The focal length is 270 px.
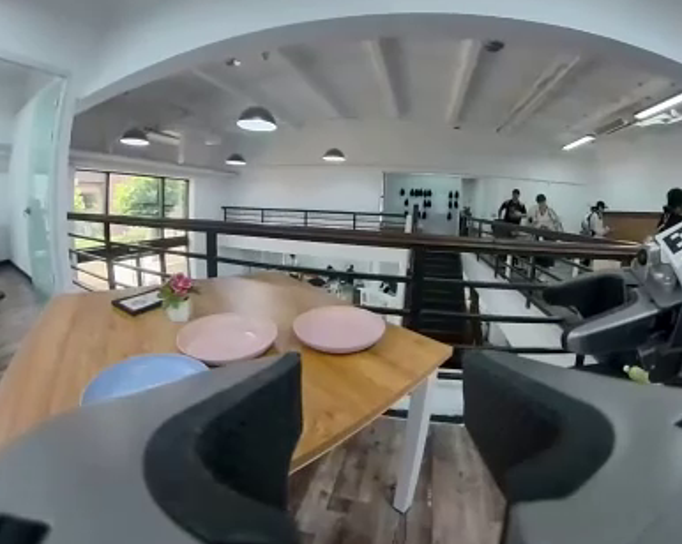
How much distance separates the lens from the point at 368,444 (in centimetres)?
120.4

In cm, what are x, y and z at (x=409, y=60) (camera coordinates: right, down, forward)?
(96.7, -324.5, 323.8)

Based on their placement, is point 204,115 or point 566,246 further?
point 204,115

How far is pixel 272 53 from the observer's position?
301.7 cm

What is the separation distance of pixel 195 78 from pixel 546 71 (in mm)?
5648

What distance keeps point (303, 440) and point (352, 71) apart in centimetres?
484.7

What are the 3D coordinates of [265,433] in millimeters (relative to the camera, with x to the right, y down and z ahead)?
(-24, 50, 78)

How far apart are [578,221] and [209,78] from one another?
8.115 meters

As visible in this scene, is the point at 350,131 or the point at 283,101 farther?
the point at 350,131

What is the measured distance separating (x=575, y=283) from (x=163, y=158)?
6425 mm

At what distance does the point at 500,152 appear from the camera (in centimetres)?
499.4

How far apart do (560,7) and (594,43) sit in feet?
0.905

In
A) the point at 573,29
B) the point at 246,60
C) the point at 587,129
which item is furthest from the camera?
the point at 587,129

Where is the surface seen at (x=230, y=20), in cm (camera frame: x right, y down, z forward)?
(-76.4, -152.2, 119.9)

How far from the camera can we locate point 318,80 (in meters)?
3.917

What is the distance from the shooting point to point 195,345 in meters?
0.631

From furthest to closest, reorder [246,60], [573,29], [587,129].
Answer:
1. [587,129]
2. [246,60]
3. [573,29]

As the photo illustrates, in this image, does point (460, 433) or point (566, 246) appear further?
point (460, 433)

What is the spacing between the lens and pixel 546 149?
15.139 ft

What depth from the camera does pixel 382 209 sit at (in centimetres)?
624.2

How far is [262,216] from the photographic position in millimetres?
6917

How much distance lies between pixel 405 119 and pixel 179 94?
470.7 centimetres

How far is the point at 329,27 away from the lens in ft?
3.621
